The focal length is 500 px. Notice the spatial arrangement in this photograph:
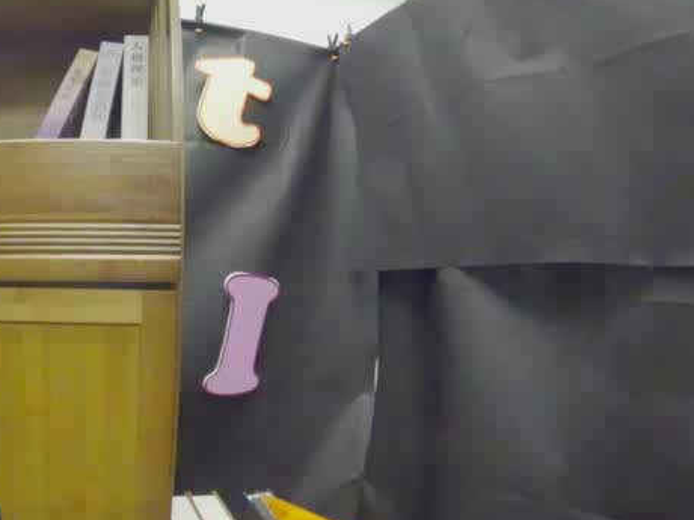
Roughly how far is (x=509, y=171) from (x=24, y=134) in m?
0.85

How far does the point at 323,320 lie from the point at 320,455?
15.05 inches

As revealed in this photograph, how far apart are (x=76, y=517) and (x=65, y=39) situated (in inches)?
34.82

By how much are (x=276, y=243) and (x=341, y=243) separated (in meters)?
0.18

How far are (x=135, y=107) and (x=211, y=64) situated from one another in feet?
1.74

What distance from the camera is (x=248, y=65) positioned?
1.13 metres

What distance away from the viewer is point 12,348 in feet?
1.11

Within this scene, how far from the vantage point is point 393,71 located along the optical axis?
110.5cm

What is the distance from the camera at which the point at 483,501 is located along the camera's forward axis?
76.5 cm

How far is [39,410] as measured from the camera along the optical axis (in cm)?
34.5

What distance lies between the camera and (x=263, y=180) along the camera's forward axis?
110.2 centimetres

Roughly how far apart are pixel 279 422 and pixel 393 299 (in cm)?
42.1

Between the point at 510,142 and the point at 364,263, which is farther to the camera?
the point at 364,263

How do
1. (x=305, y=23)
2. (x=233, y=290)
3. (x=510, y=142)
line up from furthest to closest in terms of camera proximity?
(x=305, y=23) > (x=233, y=290) > (x=510, y=142)

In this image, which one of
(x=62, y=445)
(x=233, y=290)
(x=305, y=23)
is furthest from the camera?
(x=305, y=23)

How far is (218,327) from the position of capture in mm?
996

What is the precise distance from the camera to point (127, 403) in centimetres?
38.6

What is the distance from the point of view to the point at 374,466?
1.09m

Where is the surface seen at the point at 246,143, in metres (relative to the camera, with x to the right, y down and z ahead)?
(-0.216, -0.309, 1.088)

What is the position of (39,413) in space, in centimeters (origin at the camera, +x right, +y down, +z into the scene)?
(-26.8, 15.9, 34.5)

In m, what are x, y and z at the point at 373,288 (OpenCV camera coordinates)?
(0.069, 0.079, 1.233)

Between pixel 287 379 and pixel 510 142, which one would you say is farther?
pixel 287 379

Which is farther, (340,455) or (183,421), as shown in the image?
(340,455)
